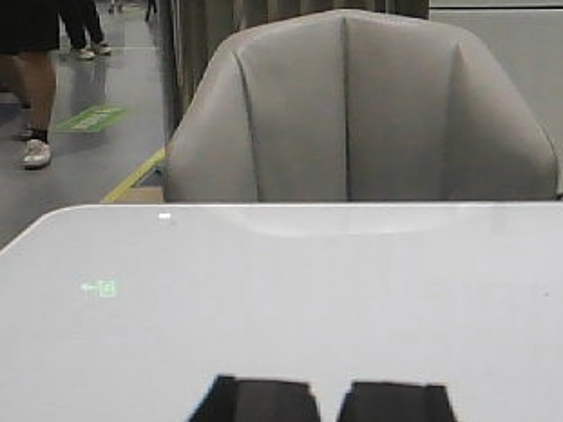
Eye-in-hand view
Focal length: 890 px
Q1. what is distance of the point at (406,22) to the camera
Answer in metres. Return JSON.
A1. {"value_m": 1.184}

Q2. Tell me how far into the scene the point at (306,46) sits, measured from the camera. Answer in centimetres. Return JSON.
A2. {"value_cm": 117.5}

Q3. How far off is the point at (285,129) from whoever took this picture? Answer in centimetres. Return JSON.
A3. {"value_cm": 116.2}

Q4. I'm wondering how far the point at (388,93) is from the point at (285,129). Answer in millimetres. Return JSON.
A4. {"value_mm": 144}

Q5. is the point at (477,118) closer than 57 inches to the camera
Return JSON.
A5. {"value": true}

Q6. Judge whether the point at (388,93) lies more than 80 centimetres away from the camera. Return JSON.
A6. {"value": true}

